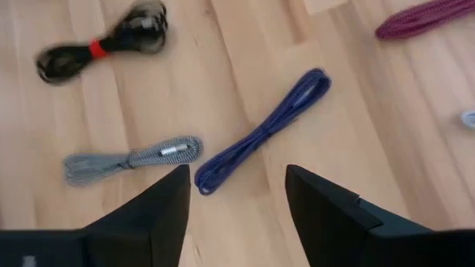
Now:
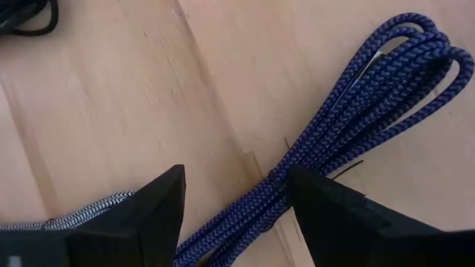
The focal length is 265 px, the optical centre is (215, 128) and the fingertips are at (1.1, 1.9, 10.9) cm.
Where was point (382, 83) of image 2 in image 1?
[302, 89]
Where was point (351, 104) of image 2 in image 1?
[291, 97]
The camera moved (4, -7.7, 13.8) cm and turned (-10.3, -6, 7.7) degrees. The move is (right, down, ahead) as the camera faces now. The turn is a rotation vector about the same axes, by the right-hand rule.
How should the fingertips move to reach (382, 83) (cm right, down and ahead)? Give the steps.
Same point in image 1: (302, 89)
Lens distortion: small
Without the rotation = (302, 89) rotated by (10.3, 6, -7.7) degrees = (329, 21)
Shift in y = 21 - 83 = -62 px
Pixels from centre = 21 - 128 = -107 px
Depth = (focal length * move down - pixels from centre * move ahead) / shift = (265 * (-7.7) - (-107) * 13.8) / (-62) = (-2040.5 - (-1476.6)) / (-62) = -563.9 / (-62) = 9.1 cm
Right of the camera = (x - centre x) * depth / focal length = (382 - 215) * 9.1 / 265 = 5.7 cm
Down from the camera = (y - centre y) * depth / focal length = (83 - 128) * 9.1 / 265 = -1.5 cm
From the fingertips = (right, down, depth) - fingertips = (5.7, -1.5, 9.1) - (1.1, 1.9, 10.9) = (4.6, -3.4, -1.8) cm
If I closed now, would that point be between the fingertips? no
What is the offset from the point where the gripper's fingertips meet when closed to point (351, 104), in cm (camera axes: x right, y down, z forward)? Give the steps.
Same point in image 1: (291, 97)
Lens distortion: small
Without the rotation = (291, 97) rotated by (10.3, 6, -7.7) degrees = (317, 32)
Shift in y = 32 - 104 = -72 px
Pixels from centre = 32 - 128 = -96 px
Depth = (focal length * move down - pixels from centre * move ahead) / shift = (265 * (-7.7) - (-96) * 13.8) / (-72) = (-2040.5 - (-1324.8)) / (-72) = -715.7 / (-72) = 9.9 cm
Right of the camera = (x - centre x) * depth / focal length = (351 - 215) * 9.9 / 265 = 5.1 cm
Down from the camera = (y - centre y) * depth / focal length = (104 - 128) * 9.9 / 265 = -0.9 cm
From the fingertips = (right, down, depth) - fingertips = (5.1, -0.9, 9.9) - (1.1, 1.9, 10.9) = (4.0, -2.8, -1.0) cm
If I closed now, would that point be between the fingertips? no
